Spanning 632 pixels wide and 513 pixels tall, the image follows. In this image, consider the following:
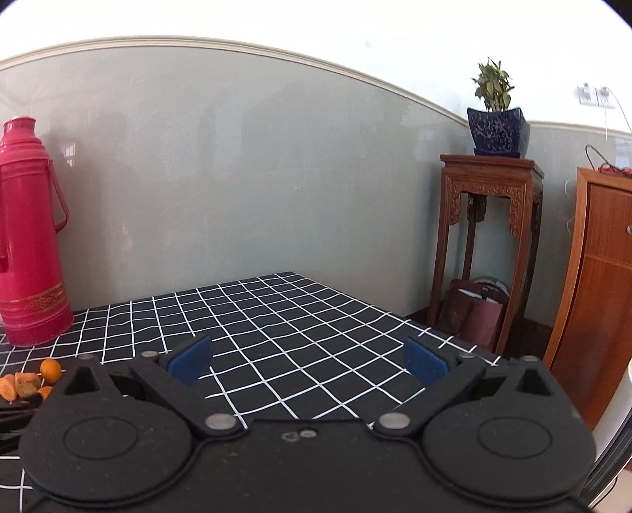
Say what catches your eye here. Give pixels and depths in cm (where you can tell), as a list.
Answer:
- carved wooden stand [521,227]: 65.1 cm
- potted plant [497,115]: 66.3 cm
- wooden cabinet [597,284]

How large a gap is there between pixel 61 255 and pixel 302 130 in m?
0.602

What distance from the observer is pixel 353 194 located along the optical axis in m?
0.782

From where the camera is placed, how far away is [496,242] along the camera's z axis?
1015 mm

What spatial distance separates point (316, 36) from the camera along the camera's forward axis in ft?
2.022

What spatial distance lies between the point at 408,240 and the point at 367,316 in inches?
22.99

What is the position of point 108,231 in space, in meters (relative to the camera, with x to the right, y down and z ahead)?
(-0.384, -0.071, 0.466)

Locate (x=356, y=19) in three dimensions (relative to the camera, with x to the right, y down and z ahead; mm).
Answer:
(150, -778, 665)

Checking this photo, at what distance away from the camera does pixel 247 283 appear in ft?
2.007

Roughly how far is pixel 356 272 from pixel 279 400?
60.8cm

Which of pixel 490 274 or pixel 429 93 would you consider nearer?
pixel 429 93

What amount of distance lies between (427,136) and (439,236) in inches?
14.89

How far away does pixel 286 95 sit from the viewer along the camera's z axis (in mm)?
609

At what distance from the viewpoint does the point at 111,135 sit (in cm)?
42.7

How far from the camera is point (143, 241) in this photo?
0.510 m

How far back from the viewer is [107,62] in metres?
0.370

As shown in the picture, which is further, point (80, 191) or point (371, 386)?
point (80, 191)

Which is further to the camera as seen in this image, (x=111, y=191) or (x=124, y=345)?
(x=111, y=191)
